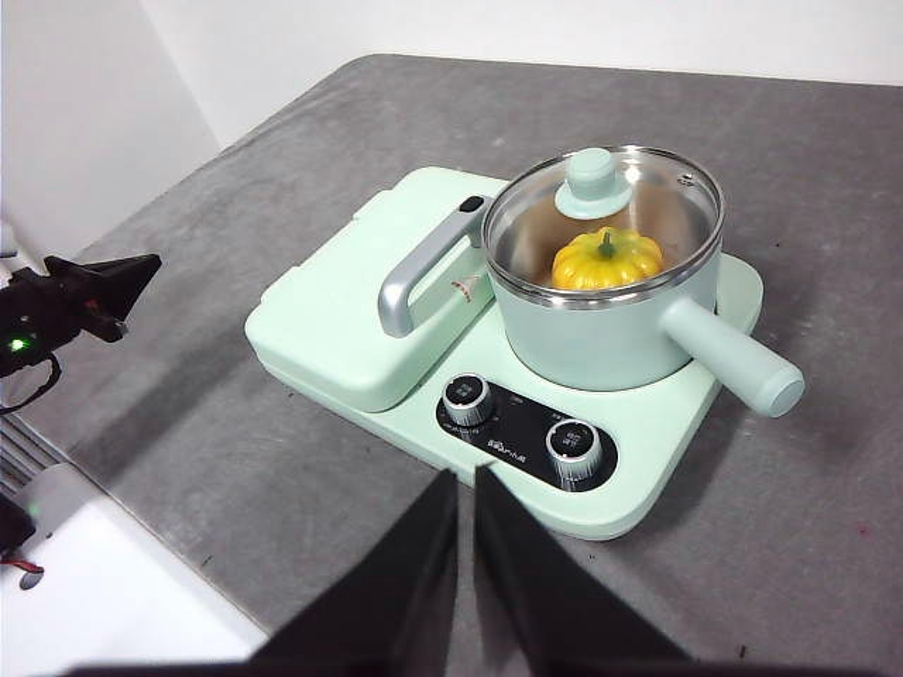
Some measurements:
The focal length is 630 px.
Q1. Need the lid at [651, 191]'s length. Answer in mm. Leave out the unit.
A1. 152

